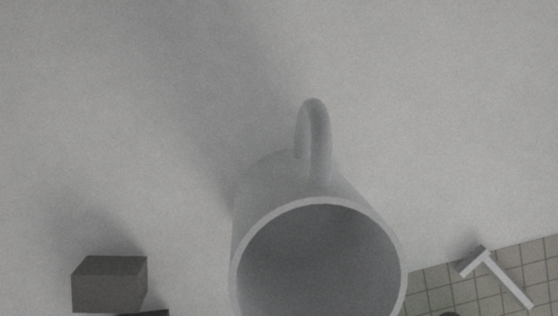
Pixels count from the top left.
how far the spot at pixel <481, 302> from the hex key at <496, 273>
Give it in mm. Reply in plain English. Taking depth into account, the spot at pixel <481, 302> and the hex key at <496, 273> are 28 millimeters apart.
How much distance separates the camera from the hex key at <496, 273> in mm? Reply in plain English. In this image, the depth of the hex key at <496, 273> is roughly 298 millimeters.
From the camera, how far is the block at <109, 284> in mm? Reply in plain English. The distance from the camera to the block at <109, 284> comes out to 258 millimeters.
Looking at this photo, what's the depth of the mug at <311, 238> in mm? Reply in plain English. In camera coordinates, the mug at <311, 238> has a depth of 288 millimeters.
